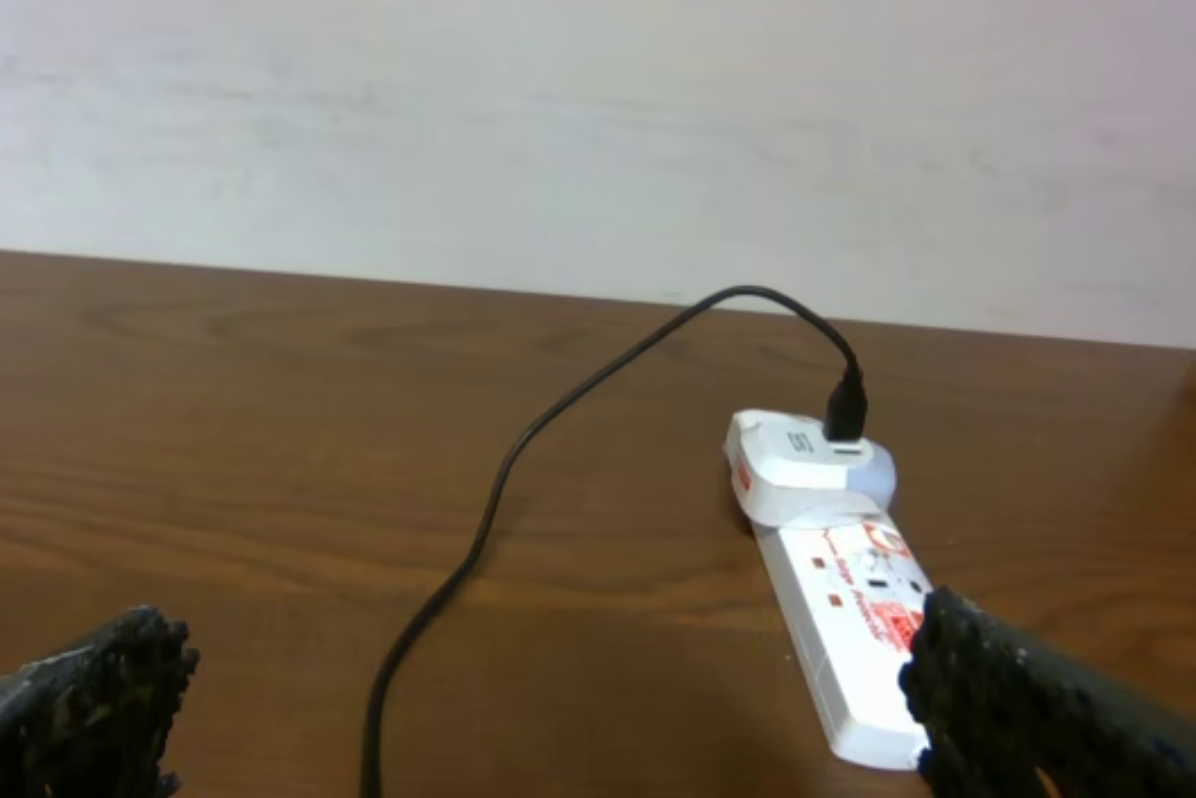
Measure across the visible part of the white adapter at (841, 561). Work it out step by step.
True span ≈ 15.5 cm
Endpoints: (793, 416), (910, 766)
Span in the image = √((910 - 793)² + (766 - 416)²) = 369 px
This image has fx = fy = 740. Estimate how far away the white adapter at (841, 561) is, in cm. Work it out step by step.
Distance from the camera = focal length · true span / span in the image = 740 · 15.5 / 369 = 31.1 cm
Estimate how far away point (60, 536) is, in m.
0.337
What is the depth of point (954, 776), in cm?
8.6
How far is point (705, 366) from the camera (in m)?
0.524
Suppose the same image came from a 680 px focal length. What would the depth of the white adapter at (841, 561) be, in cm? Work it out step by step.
Distance from the camera = focal length · true span / span in the image = 680 · 15.5 / 369 = 28.6 cm
